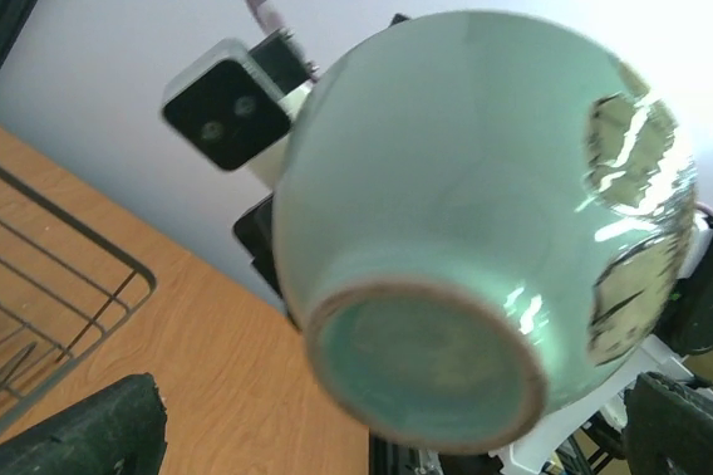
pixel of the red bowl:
not in the image
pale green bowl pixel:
[463, 211]
